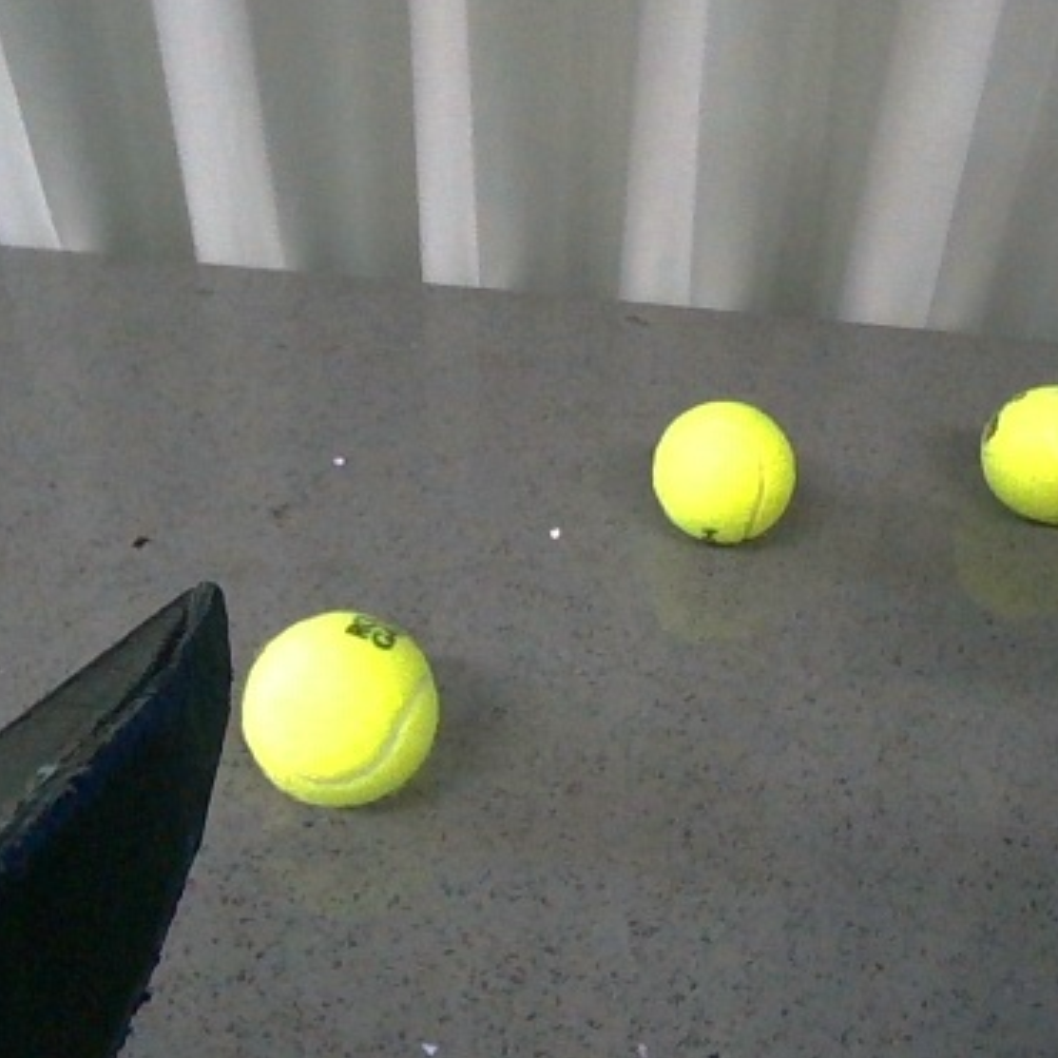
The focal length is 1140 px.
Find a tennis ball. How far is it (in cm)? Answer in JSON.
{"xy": [337, 708], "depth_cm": 38.3}
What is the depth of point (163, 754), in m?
0.085
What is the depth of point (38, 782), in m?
0.073
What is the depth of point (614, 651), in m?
0.484
